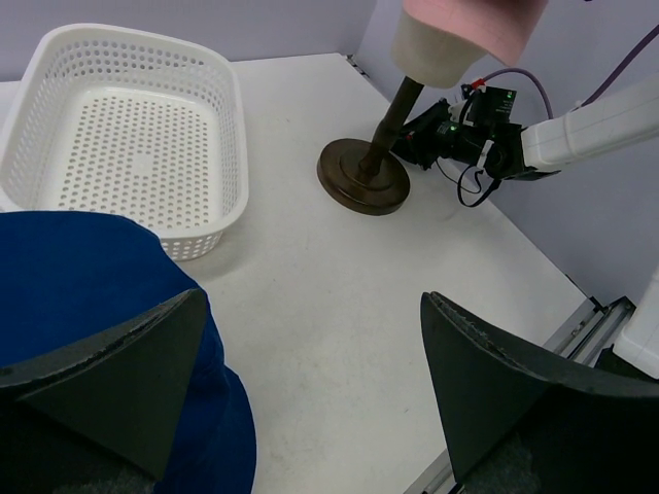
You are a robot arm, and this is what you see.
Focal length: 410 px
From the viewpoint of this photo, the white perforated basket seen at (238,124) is 0.515 meters away.
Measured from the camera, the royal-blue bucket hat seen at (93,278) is 0.191 meters away.
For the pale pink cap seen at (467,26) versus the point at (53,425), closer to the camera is the point at (53,425).
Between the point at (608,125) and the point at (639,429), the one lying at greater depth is the point at (608,125).
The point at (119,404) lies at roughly 0.090 meters from the camera.
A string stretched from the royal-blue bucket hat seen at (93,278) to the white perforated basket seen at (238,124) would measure 0.369 meters.
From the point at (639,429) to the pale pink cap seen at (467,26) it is 0.365 meters.
